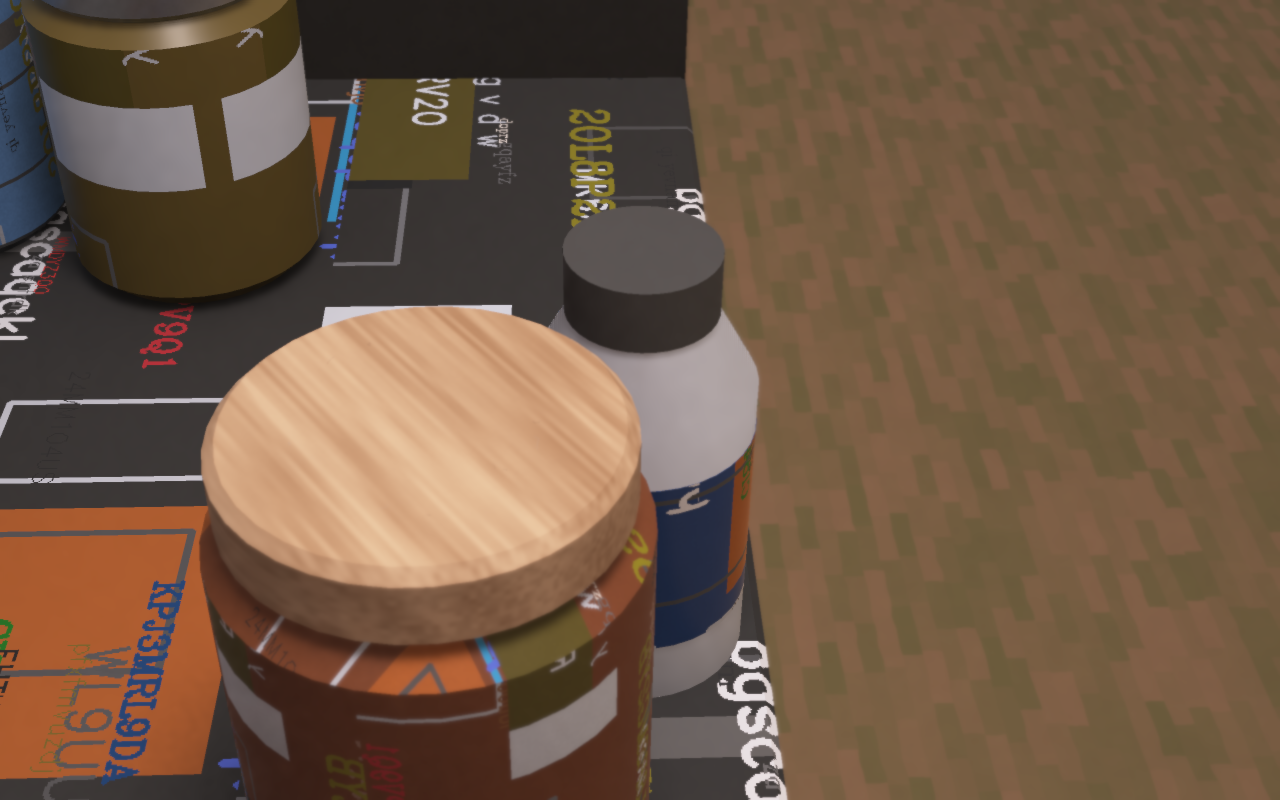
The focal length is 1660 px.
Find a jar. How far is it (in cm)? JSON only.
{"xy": [432, 565], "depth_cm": 22.4}
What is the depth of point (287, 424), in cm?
24.7
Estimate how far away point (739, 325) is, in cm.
177.3
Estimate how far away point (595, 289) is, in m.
0.298
